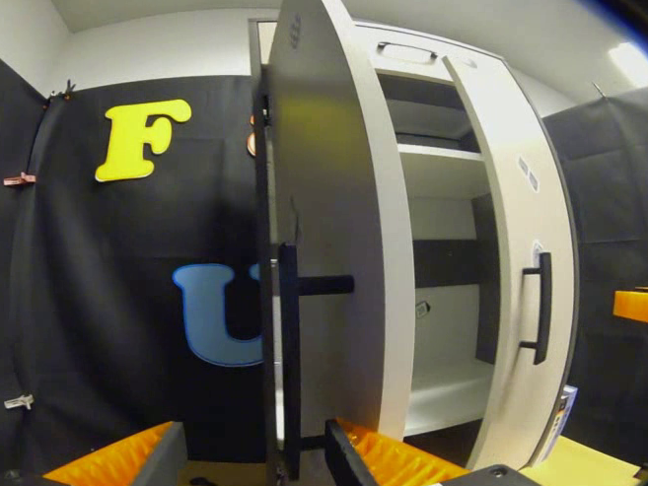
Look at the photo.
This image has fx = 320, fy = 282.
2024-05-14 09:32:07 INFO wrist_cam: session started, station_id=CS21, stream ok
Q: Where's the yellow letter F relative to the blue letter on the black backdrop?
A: The yellow F is above and to the left of the blue letter.
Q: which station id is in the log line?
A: CS21
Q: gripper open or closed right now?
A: Open
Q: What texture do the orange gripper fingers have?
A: Ridged, with ribs across them
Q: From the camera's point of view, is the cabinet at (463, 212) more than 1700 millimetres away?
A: Nope.
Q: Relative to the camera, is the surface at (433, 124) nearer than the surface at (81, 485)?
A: Nope.
